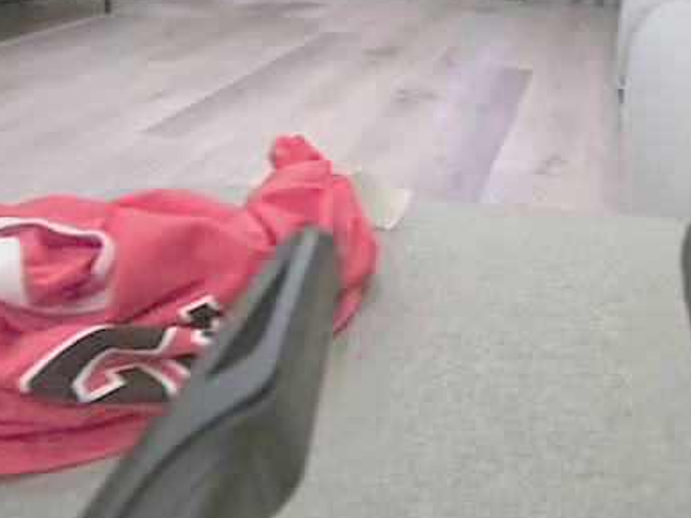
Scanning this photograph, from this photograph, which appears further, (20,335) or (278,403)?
(20,335)

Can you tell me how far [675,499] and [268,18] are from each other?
2971 mm

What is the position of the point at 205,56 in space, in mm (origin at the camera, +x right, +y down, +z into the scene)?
(-381, -568, 2487)

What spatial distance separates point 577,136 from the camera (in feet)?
6.170

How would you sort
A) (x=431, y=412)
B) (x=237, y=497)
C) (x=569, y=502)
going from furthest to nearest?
1. (x=431, y=412)
2. (x=569, y=502)
3. (x=237, y=497)

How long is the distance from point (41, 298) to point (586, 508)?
0.642 feet

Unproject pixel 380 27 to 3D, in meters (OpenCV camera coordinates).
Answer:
(0.119, -0.792, 2.948)

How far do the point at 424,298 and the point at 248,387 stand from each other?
12.49 inches

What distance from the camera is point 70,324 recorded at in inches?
12.28

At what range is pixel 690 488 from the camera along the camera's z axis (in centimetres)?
27.2

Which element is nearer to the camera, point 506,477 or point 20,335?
point 506,477

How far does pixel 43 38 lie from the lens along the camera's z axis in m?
2.635

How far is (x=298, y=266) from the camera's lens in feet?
0.325

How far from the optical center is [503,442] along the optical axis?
11.80 inches

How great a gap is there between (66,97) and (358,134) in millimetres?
705

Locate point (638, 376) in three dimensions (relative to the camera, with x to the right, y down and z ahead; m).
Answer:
(0.113, 0.046, 0.329)

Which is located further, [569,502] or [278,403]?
[569,502]

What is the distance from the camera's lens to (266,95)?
7.023 ft

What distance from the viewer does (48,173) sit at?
1657 millimetres

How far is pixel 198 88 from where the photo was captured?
219.7 centimetres

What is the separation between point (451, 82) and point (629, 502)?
6.858 feet

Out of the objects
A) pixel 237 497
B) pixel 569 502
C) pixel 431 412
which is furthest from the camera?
pixel 431 412

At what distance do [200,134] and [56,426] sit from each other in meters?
1.583
